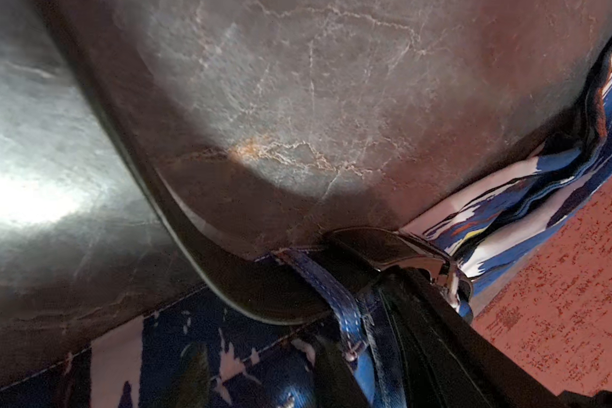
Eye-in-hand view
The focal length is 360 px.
1. Which way is the buckle located at (434, 266) from the gripper, left or right? Tell me briefly.
Right, as far as I can tell.
2. How far is the buckle located at (434, 266) beyond where the jaws currently end, along the gripper axis? Tell me briefly.
Approximately 96mm.
